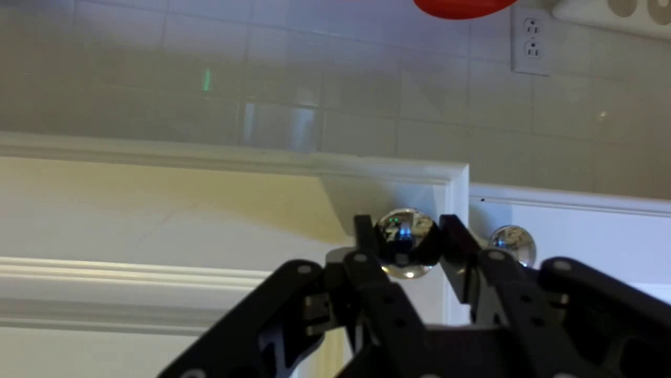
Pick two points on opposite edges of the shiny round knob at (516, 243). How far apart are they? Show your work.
Actual size ≈ 3.1 cm
Endpoints: (495, 231), (536, 254)
Apparent size = sqrt((536 - 495)^2 + (254 - 231)^2) = 47 px
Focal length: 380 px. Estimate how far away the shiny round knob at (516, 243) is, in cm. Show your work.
Distance from the camera = focal length * actual size / apparent size = 380 * 3.1 / 47 = 25.1 cm
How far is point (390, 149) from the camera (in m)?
0.590
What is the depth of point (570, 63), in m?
0.666
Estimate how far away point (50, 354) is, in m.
0.209
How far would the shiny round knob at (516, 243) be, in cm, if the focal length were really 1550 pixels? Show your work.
Distance from the camera = focal length * actual size / apparent size = 1550 * 3.1 / 47 = 102.2 cm
